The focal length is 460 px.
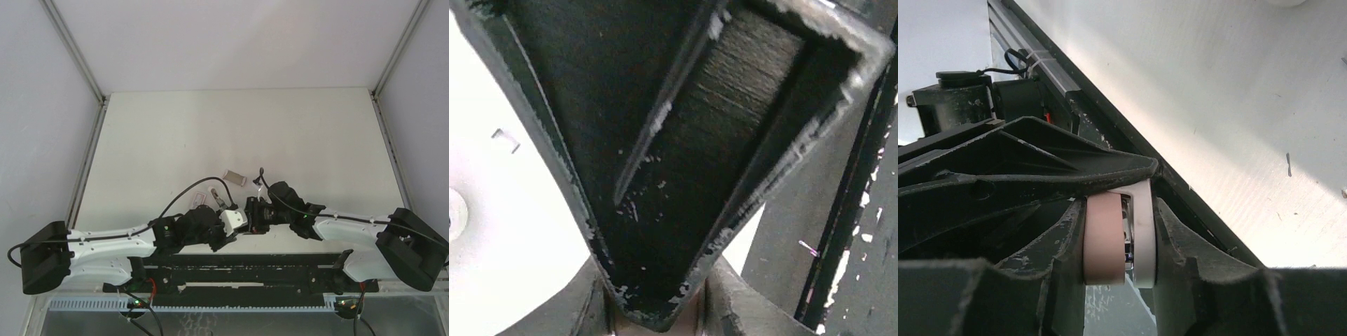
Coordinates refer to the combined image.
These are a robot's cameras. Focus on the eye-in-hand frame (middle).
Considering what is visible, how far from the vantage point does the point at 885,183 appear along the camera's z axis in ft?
0.692

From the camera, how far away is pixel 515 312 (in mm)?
205

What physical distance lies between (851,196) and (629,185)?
163mm

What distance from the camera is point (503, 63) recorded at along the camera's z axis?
0.223 ft

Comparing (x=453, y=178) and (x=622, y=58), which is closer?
(x=622, y=58)

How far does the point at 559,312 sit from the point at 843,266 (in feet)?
0.506

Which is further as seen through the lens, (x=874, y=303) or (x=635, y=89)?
(x=874, y=303)

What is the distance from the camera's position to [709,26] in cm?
6.2

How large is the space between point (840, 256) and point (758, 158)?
157 millimetres

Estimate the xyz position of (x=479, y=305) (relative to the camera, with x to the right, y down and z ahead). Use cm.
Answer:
(-8.9, 6.3, 20.5)

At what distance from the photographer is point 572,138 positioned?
0.075 m

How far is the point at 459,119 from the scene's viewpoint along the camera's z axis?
21.7cm

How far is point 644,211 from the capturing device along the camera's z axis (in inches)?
3.15

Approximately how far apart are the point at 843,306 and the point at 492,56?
18.7cm

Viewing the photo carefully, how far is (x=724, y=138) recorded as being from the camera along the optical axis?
0.229 ft

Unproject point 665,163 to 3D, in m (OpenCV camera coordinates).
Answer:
(-0.001, -0.001, 0.074)

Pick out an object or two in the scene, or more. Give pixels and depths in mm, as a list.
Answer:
- stapler [656, 328]: 83 mm

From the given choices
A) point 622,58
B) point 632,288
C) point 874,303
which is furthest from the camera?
point 874,303
